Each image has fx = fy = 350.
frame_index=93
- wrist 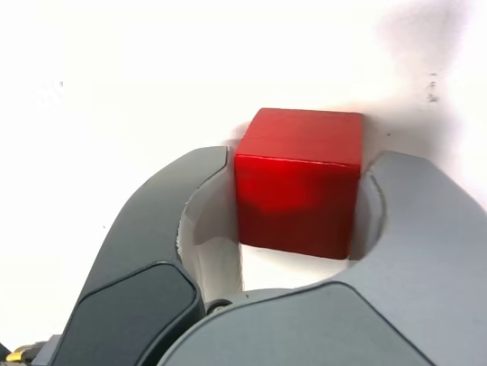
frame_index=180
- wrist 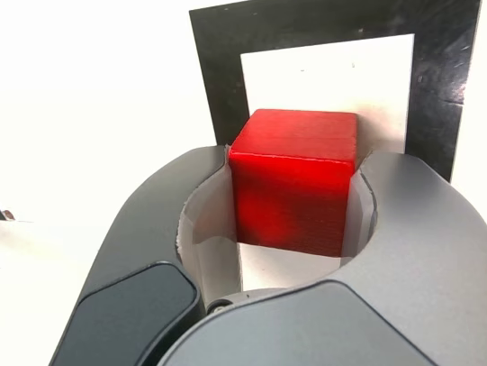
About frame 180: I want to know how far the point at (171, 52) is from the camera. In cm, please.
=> 14.4
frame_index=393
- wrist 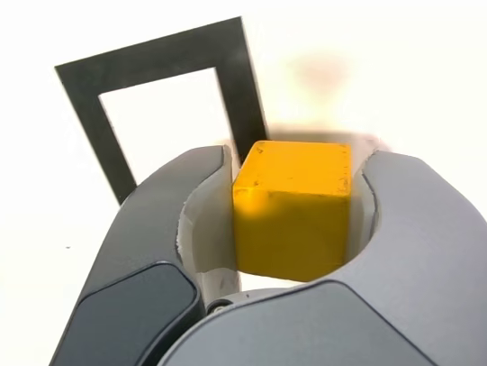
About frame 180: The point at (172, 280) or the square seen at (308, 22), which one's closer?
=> point at (172, 280)
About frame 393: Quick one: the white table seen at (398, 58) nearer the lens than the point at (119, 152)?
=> yes
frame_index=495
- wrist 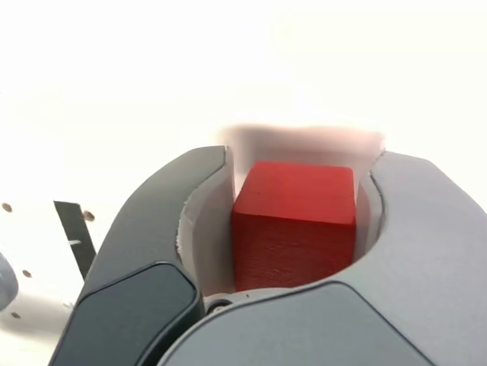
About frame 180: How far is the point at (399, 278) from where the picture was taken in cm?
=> 6.3
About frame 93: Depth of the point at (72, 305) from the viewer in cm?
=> 28.6
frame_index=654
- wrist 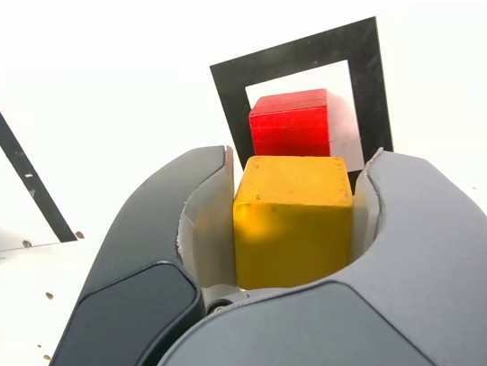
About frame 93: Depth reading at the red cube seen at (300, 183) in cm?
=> 10.8
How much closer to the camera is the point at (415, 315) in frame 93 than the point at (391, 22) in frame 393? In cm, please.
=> 8.7
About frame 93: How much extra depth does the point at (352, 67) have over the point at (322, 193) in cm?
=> 2.0
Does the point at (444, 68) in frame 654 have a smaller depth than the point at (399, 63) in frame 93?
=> no
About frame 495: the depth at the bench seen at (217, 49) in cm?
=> 15.6
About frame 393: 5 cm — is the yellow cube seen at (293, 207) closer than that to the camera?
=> no
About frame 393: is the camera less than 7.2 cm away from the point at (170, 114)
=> no
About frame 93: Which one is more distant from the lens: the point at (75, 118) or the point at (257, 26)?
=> point at (75, 118)
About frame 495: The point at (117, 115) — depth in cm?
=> 18.4
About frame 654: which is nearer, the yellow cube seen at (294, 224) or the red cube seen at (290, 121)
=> yellow cube
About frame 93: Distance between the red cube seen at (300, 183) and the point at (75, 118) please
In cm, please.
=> 12.4
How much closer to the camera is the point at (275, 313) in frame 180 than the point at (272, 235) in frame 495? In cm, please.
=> 5.5
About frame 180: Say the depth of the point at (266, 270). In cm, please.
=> 19.7
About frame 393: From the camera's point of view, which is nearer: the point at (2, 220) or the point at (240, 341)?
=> point at (240, 341)
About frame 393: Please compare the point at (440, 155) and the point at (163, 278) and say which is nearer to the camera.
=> point at (163, 278)
